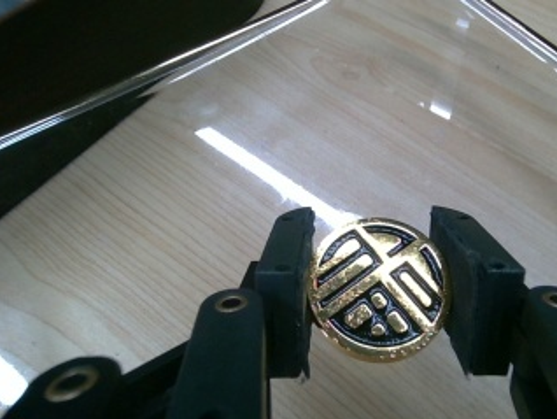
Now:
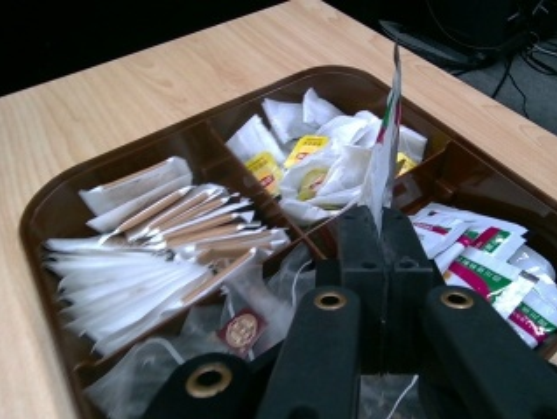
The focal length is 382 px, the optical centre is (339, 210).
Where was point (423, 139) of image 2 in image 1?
out of view
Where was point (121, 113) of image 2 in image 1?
out of view
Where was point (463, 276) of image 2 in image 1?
out of view
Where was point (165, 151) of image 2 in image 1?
out of view
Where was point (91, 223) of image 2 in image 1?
out of view
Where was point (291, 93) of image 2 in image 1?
out of view
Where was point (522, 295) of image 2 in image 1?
out of view
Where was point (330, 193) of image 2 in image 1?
out of view
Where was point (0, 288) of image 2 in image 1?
out of view
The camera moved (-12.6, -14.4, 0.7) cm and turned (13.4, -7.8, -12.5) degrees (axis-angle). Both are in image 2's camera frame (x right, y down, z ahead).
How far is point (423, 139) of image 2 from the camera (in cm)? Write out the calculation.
Match in image 1: out of view, so can't triangulate
Depth by eye: about 28.0 cm
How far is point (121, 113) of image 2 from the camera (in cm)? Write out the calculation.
Match in image 1: out of view, so can't triangulate
Depth by eye: about 37.1 cm
